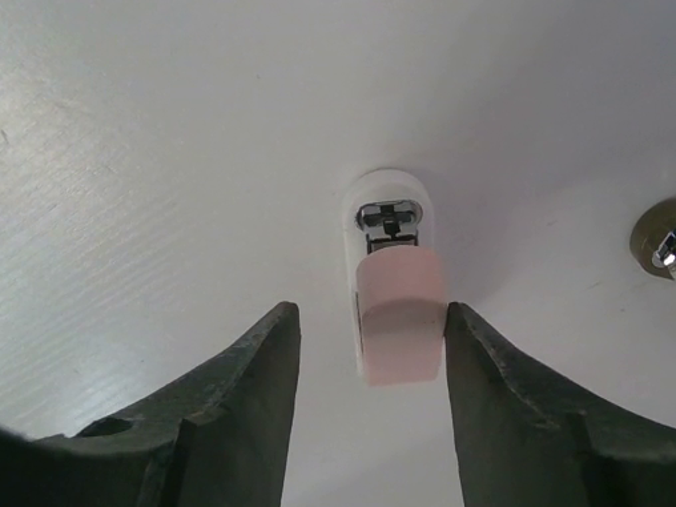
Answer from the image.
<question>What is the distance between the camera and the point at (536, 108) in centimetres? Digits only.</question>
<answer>15.8</answer>
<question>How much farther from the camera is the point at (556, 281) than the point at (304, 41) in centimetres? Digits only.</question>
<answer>5.1</answer>
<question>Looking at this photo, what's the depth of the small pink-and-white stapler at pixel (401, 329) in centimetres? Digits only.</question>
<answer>15.0</answer>
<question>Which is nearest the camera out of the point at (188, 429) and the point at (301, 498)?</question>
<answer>point at (188, 429)</answer>
